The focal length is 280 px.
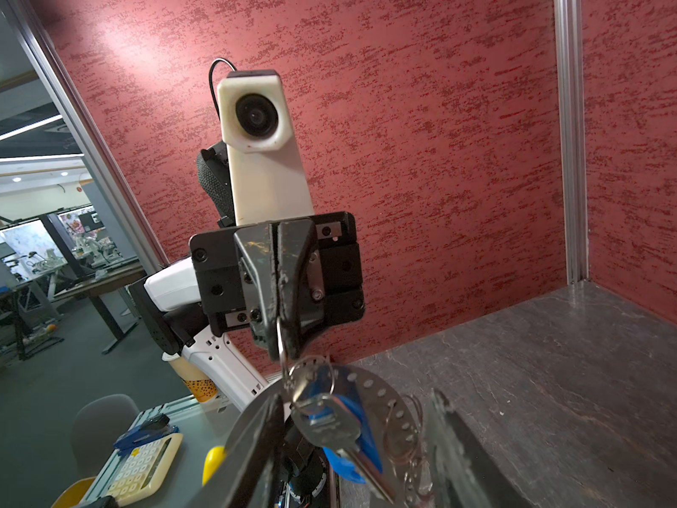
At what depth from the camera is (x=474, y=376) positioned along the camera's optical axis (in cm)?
60.2

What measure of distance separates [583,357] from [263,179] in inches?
27.41

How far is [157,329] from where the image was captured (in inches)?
17.18

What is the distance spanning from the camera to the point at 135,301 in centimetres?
43.9

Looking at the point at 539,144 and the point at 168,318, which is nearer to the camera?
the point at 168,318

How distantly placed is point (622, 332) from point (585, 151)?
1.271 ft

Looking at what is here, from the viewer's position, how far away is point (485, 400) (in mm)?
547

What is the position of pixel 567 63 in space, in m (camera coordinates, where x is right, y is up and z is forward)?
(0.500, 0.390, 0.590)

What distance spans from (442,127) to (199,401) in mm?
902

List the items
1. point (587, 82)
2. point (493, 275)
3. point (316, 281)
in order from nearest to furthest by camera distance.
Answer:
point (316, 281) < point (587, 82) < point (493, 275)

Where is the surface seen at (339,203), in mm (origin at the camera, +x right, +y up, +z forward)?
(3, 114, 685)

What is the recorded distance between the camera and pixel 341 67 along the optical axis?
592 mm

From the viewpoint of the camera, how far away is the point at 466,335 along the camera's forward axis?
0.706m

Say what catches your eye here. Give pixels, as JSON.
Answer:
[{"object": "blue key", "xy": [336, 421]}]

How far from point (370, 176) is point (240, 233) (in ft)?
1.798

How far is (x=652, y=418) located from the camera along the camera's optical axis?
42.7 centimetres

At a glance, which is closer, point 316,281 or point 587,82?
point 316,281

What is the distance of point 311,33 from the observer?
0.571 meters
